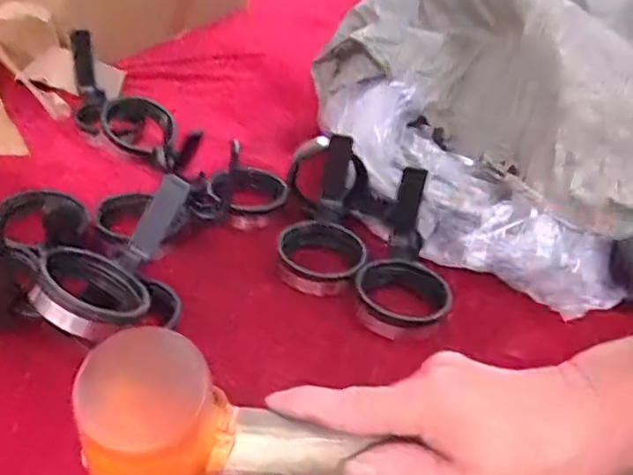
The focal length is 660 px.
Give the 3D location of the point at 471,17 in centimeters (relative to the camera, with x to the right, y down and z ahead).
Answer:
(17.8, -25.3, 75.9)

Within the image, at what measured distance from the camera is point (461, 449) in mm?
259

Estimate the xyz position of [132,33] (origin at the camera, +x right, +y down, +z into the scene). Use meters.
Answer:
(-0.377, -0.419, 1.353)

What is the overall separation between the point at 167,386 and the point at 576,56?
0.502m

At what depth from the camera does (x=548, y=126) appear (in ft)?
1.903

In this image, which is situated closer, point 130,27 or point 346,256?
point 346,256

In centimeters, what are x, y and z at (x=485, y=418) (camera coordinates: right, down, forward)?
(6.7, 7.1, 26.0)

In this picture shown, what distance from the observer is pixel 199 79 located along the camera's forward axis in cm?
90.7

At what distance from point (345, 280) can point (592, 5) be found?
0.521 meters

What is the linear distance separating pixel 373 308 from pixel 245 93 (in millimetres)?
472

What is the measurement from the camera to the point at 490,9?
28.67 inches

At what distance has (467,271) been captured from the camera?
56.4cm

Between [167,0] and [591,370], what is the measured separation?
1222mm

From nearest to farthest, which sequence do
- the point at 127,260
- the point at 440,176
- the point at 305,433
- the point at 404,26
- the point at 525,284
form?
the point at 305,433, the point at 127,260, the point at 525,284, the point at 440,176, the point at 404,26

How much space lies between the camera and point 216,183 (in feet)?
1.924

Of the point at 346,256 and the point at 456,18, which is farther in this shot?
the point at 456,18

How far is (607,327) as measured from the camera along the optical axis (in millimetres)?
509

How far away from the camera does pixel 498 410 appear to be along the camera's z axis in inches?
10.27

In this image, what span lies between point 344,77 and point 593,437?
0.541 m

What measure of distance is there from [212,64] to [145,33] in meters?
0.483

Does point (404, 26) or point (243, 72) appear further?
point (243, 72)

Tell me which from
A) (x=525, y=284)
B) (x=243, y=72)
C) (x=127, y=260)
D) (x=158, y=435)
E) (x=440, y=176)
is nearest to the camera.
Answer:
(x=158, y=435)

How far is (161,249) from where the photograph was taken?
0.533 meters
